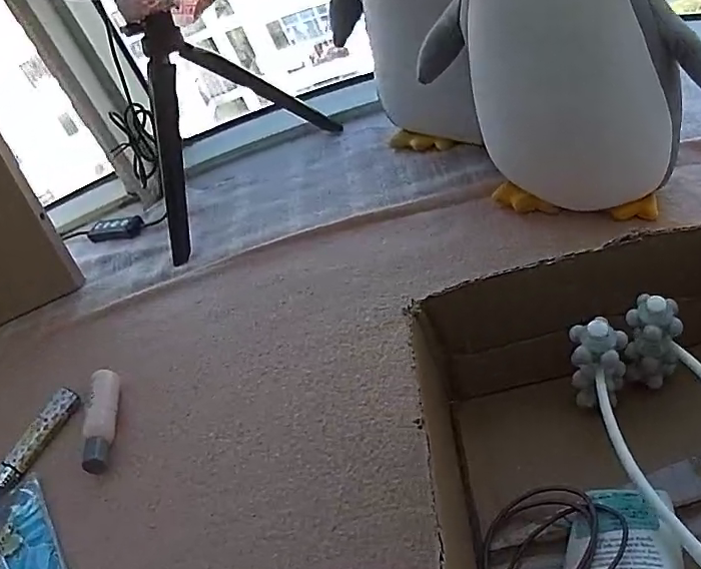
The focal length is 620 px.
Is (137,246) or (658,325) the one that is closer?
(658,325)

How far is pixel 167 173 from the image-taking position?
0.46m

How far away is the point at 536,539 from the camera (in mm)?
215

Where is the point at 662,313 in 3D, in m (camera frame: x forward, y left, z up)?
(0.219, -0.120, -0.005)

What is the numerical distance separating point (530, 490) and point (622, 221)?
19.3 cm

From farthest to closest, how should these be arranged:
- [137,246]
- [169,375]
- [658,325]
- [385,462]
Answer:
1. [137,246]
2. [169,375]
3. [385,462]
4. [658,325]

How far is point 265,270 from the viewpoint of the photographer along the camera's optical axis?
42.3 cm

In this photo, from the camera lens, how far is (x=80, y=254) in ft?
1.88

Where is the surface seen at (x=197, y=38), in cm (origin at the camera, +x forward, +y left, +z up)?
(54.9, 13.7, 24.3)

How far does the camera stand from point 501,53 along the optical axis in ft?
1.04

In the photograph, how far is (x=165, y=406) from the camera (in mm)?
352

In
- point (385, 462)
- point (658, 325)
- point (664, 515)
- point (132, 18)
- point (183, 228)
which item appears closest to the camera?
point (664, 515)

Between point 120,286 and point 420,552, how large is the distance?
35.4 centimetres

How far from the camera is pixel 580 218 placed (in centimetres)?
36.2

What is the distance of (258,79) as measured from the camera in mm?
501

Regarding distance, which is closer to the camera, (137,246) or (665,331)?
(665,331)

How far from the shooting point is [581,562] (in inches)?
7.07

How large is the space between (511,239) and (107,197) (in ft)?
1.41

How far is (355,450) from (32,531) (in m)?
0.20

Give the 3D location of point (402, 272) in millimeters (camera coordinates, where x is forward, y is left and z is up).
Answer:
(372, -31, 7)

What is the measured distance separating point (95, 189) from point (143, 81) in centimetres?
15.4

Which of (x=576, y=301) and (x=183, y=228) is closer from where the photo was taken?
(x=576, y=301)

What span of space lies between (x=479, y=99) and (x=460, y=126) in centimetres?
10.4
